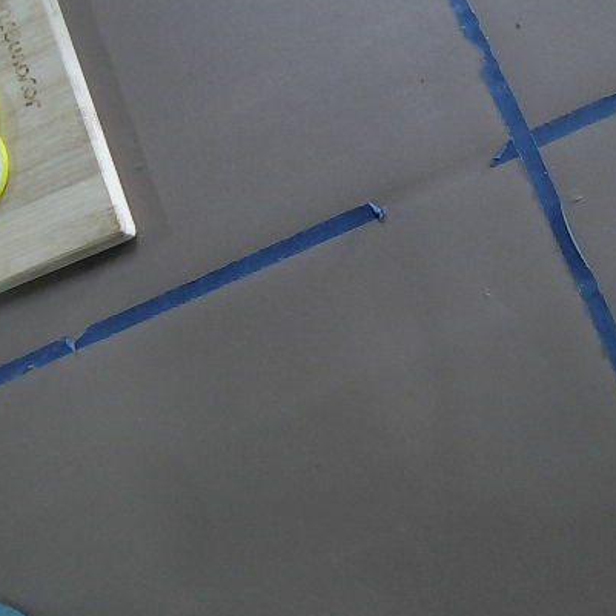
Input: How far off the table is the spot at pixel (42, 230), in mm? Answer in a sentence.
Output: Measured up from the table, the spot at pixel (42, 230) is at 16 millimeters.
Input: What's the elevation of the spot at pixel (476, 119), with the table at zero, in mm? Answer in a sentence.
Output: Measured up from the table, the spot at pixel (476, 119) is at 0 millimeters.
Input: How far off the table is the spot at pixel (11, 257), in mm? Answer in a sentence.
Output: Measured up from the table, the spot at pixel (11, 257) is at 16 millimeters.
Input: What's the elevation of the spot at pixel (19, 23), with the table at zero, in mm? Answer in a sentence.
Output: Measured up from the table, the spot at pixel (19, 23) is at 16 millimeters.
